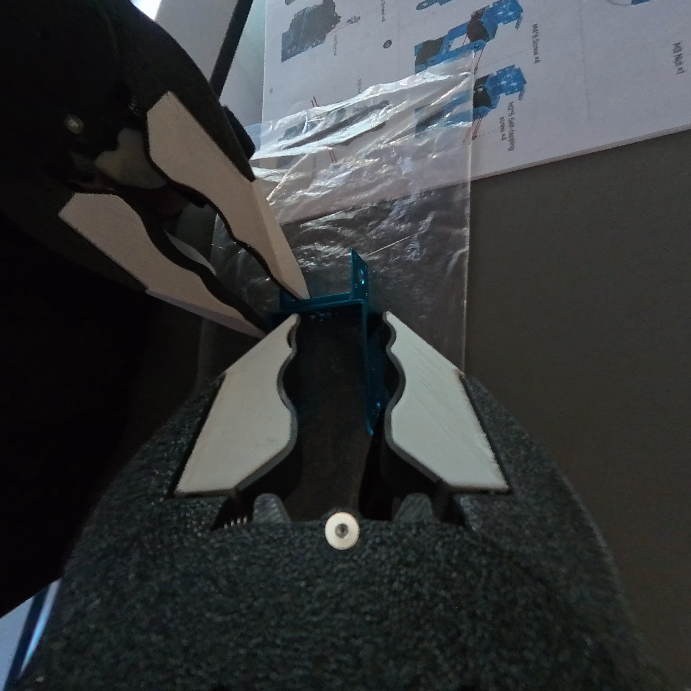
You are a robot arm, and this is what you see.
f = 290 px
(1) What is the depth value of the surface at (338, 14) in millimeters?
Solution: 194
(2) What is the depth value of the surface at (206, 166) in millimeters?
Solution: 122
(3) What is the depth value of the surface at (51, 505) in millimeters?
Solution: 200
(4) What is the depth value of the surface at (458, 153) in millimeters?
Solution: 151
